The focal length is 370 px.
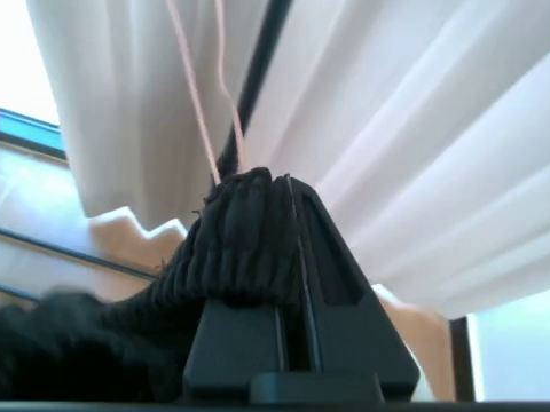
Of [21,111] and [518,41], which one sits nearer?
[518,41]

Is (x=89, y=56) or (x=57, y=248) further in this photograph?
(x=57, y=248)

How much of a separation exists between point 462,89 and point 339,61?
208 mm

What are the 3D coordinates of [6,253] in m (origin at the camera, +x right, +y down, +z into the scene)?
(-0.852, 0.151, 1.113)

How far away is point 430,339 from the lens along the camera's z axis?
1.422 m

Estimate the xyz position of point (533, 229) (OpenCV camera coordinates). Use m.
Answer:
(0.605, 0.055, 0.911)

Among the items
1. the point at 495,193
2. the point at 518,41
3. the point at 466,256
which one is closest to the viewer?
the point at 518,41

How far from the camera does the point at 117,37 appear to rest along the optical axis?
669mm

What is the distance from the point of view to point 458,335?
1406 millimetres

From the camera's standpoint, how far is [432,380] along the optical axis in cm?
134.6

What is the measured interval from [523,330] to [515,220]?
0.480m

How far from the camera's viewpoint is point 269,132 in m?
0.832

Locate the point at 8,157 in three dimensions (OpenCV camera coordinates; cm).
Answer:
(-95.7, -17.5, 126.2)

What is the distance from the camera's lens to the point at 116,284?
1175mm

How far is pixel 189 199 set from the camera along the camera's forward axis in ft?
3.747

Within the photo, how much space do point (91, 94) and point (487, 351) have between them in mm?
1406

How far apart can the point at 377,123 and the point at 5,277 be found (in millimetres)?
1147

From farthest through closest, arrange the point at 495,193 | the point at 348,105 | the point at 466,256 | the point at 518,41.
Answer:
the point at 466,256 → the point at 495,193 → the point at 348,105 → the point at 518,41

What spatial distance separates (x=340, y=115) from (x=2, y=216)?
3.700ft

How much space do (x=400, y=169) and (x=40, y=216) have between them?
3.706 feet

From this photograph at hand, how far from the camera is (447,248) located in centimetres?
106.0

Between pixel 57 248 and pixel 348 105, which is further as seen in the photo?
pixel 57 248

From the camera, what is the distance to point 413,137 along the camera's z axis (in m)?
0.754
